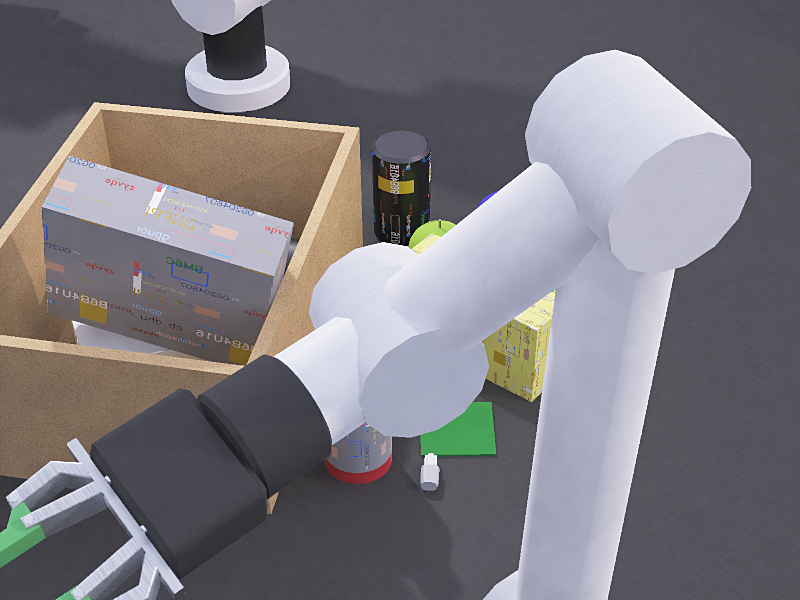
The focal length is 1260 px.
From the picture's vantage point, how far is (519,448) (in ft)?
3.990

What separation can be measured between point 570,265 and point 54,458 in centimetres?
68.5

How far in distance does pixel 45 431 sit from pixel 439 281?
598mm

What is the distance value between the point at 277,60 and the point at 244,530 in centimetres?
116.8

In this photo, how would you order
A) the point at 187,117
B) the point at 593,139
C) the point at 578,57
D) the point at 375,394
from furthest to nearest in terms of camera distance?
the point at 578,57
the point at 187,117
the point at 375,394
the point at 593,139

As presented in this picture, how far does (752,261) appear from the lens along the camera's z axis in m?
1.442

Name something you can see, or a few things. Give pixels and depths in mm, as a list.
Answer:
- can [400,185]: 1408 mm
- box [160,262]: 1097 mm

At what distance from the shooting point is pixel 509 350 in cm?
124.5

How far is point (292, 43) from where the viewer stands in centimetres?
185.5

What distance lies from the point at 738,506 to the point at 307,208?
0.569 meters

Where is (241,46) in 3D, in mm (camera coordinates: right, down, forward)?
(-210, -336, 1672)

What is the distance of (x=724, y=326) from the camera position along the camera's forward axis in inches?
53.29

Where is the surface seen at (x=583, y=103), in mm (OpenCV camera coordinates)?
(88, -94, 603)

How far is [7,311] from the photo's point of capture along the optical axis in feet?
3.997

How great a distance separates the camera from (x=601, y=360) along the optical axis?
2.176 feet

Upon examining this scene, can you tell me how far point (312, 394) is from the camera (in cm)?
67.5

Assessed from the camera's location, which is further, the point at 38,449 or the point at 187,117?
the point at 187,117
